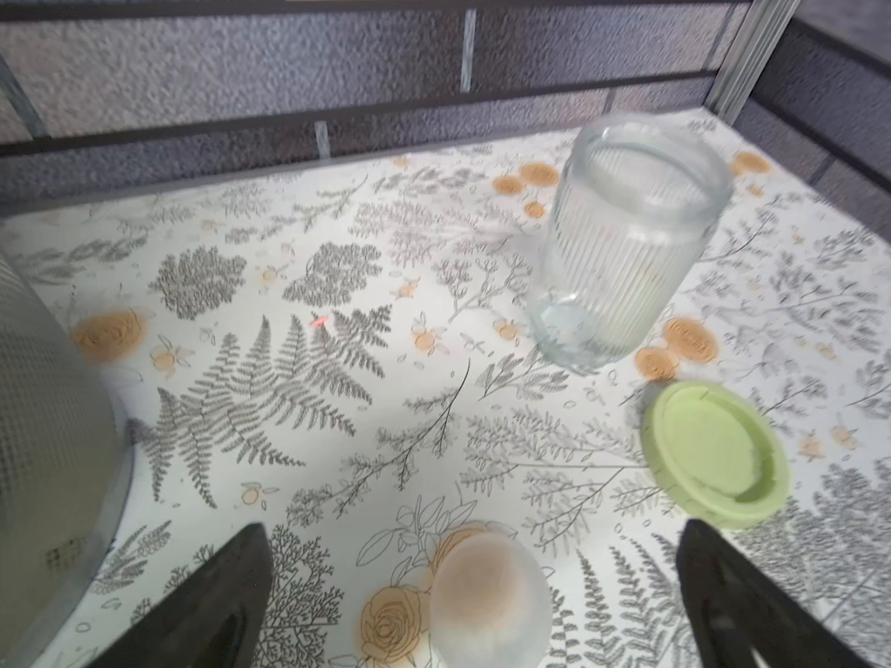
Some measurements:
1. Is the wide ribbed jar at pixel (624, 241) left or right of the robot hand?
right
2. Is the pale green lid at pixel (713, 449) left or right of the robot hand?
right
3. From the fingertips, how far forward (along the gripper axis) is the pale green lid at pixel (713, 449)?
12.6 cm
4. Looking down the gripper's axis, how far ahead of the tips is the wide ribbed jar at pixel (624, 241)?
12.4 cm
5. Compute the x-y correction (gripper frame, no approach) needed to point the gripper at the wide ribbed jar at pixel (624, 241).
right by 7.2 cm / up by 2.1 cm
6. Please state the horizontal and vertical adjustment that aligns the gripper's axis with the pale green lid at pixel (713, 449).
right by 14.6 cm / down by 10.2 cm
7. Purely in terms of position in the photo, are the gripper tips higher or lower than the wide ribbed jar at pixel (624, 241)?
lower
